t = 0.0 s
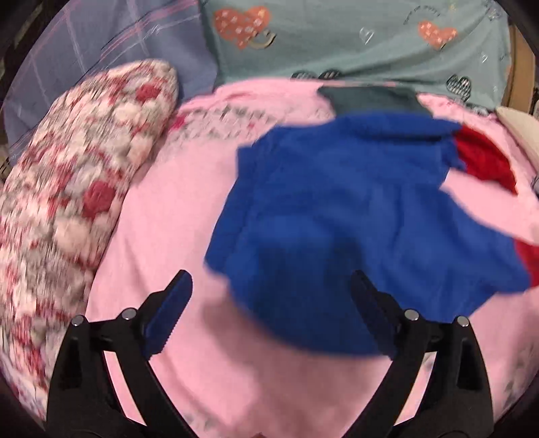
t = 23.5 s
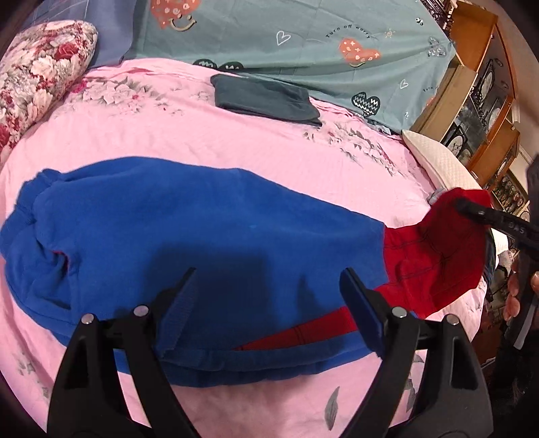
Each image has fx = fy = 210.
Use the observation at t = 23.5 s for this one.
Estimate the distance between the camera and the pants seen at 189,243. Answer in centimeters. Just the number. 15.3
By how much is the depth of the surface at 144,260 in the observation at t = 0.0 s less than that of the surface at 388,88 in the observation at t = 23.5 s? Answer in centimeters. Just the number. 40.7
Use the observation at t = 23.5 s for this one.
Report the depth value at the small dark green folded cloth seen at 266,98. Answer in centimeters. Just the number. 41.9
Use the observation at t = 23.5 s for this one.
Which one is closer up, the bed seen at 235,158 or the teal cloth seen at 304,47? bed
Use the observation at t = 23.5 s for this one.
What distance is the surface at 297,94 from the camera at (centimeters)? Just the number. 45.1
